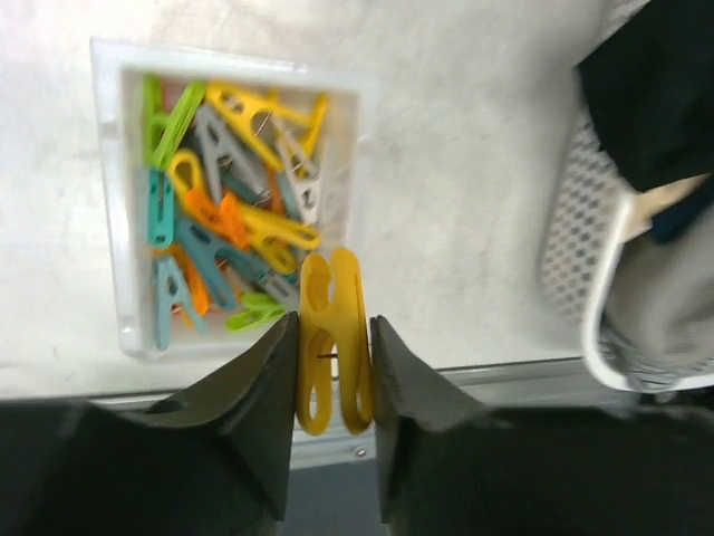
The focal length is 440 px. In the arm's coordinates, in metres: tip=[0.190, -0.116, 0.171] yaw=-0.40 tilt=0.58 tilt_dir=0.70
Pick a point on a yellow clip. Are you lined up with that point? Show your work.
Yellow clip: at (328, 323)
Going straight down, the gripper lands at: (339, 323)
Offset right in the image ≈ -0.007 m
Offset up in the image ≈ 0.009 m
Image right, in the arm's axes = (cos(yaw), sin(yaw)) = (cos(-0.40), sin(-0.40)) = (0.921, -0.389)
Image up, in the arm's axes = (-sin(yaw), cos(yaw)) = (0.389, 0.921)
Move = offset right · image right + offset up · image up = -0.007 · (0.921, -0.389) + 0.009 · (0.389, 0.921) = (-0.003, 0.011) m
Target = tip + move = (0.190, -0.116) + (-0.003, 0.011) = (0.187, -0.105) m
Distance to move = √((-0.003)² + 0.011²) = 0.011 m
Lined up (within 0.02 m)? 0.011 < 0.02, so yes
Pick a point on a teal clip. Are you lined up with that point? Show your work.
Teal clip: at (162, 200)
Going straight down, the gripper lands at: (339, 323)
Offset right in the image ≈ -0.067 m
Offset up in the image ≈ 0.020 m
Image right, in the arm's axes = (cos(yaw), sin(yaw)) = (cos(-0.40), sin(-0.40)) = (0.921, -0.389)
Image up, in the arm's axes = (-sin(yaw), cos(yaw)) = (0.389, 0.921)
Move = offset right · image right + offset up · image up = -0.067 · (0.921, -0.389) + 0.020 · (0.389, 0.921) = (-0.054, 0.044) m
Target = tip + move = (0.190, -0.116) + (-0.054, 0.044) = (0.136, -0.072) m
Distance to move = √((-0.054)² + 0.044²) = 0.070 m
Lined up (within 0.02 m)? 0.070 ≥ 0.02, so no
